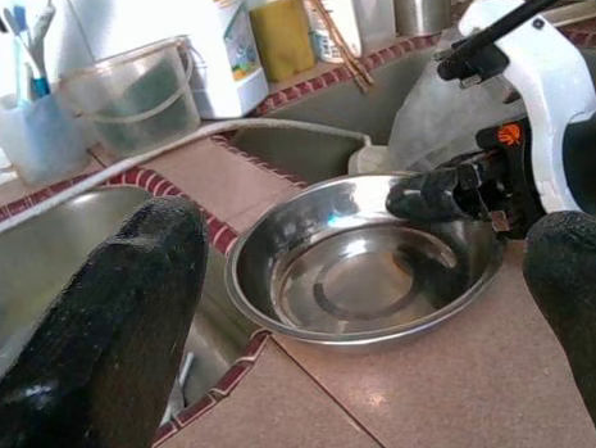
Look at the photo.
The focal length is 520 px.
Are the camera and the surface at (4, 179) separated by more than 30 cm? Write 1 for yes and 0 for no.

1

How much more distant than the surface at (215, 9) is the surface at (390, 93)? Tell me briefly.

About 18.1 cm.

The surface at (438, 8) nearer to the lens than the surface at (556, 93)? Write 1 for yes and 0 for no.

0

At what distance from the camera does the surface at (227, 41) appear? Tell me briefly.

52.2 cm or so.

What depth would a depth sensor at the camera report for the surface at (255, 166)? Tell me briefly.

Estimated at 45.3 cm.

Tell me how far it is between the surface at (227, 41) and the surface at (215, 9). Tell me briefly.

Just about 3.3 cm.

